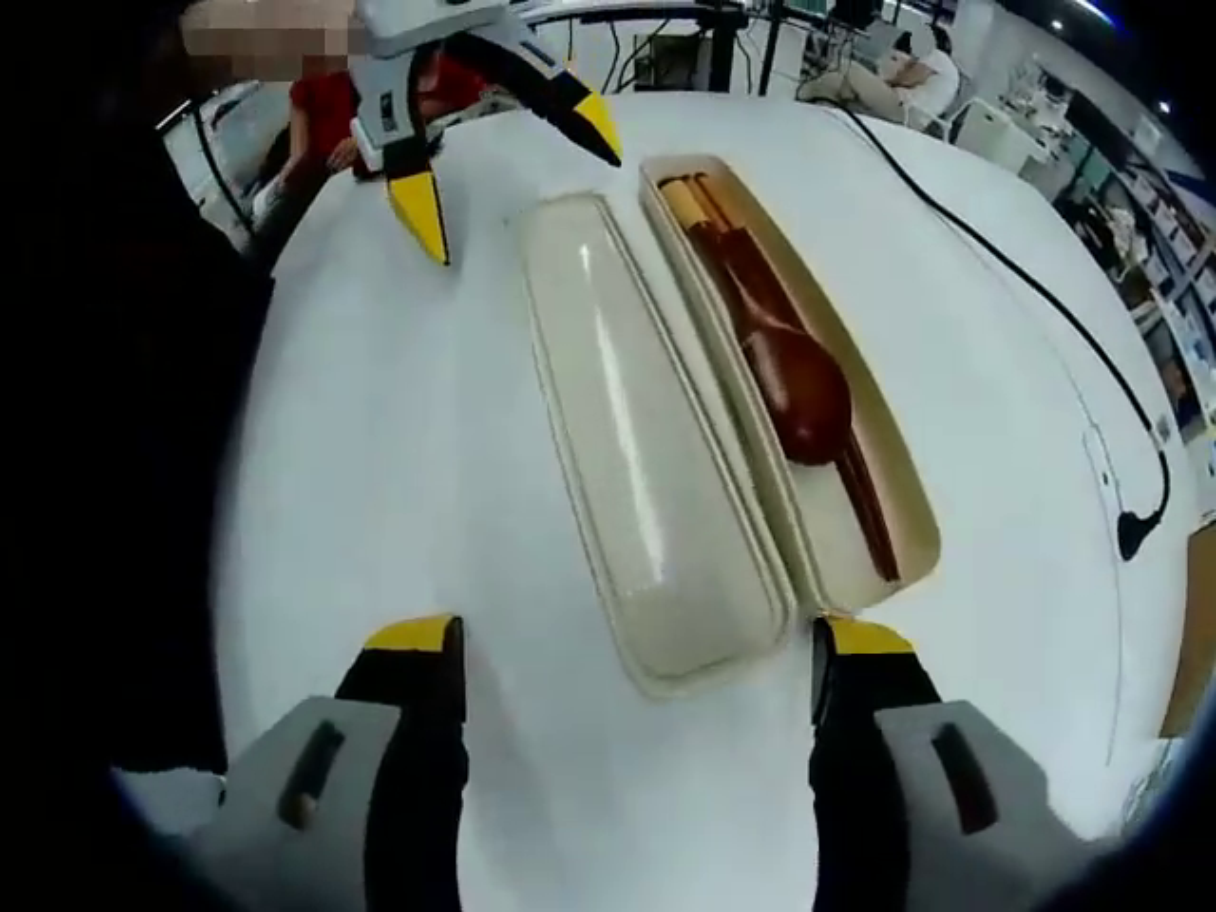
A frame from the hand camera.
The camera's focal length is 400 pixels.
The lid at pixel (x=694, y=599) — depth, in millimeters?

122 mm

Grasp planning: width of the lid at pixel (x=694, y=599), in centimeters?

5.4 cm

